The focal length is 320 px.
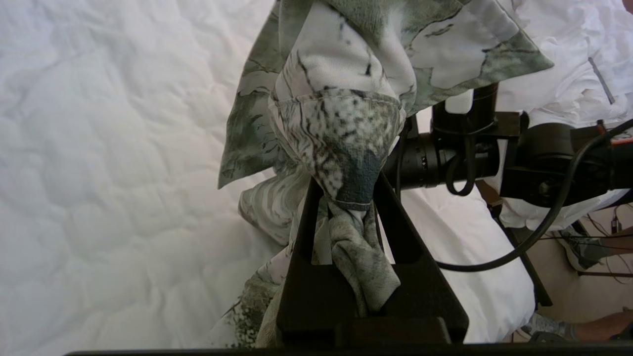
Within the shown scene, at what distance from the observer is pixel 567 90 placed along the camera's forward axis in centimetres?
106.5

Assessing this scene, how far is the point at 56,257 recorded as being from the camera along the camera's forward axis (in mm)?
346

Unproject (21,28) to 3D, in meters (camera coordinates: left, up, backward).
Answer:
(0.387, 0.200, -0.416)

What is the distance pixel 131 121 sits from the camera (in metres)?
0.425

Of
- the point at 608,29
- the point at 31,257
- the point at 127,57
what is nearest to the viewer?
the point at 31,257

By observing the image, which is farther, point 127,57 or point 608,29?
point 608,29

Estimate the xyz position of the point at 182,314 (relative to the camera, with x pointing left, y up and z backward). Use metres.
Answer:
(0.159, -0.156, -0.374)

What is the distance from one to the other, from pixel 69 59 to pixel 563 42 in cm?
136.6

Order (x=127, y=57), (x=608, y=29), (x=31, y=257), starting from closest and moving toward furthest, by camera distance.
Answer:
(x=31, y=257), (x=127, y=57), (x=608, y=29)

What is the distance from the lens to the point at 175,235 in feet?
1.290

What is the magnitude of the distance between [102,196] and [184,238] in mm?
107

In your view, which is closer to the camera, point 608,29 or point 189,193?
point 189,193

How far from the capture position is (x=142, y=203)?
1.279 feet

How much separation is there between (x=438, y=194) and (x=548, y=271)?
172.6 cm

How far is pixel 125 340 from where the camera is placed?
0.350 meters

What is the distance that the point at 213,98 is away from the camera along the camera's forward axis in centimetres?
48.7

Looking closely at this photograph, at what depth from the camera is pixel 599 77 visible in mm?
1117

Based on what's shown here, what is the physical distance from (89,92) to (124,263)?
0.767 feet

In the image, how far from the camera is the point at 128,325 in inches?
13.99

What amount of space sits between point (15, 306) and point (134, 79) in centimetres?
30.2

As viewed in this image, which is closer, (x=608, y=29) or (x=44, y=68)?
(x=44, y=68)

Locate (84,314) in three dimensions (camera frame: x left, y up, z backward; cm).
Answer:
(25.6, -14.5, -34.8)

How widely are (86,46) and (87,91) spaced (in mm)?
72
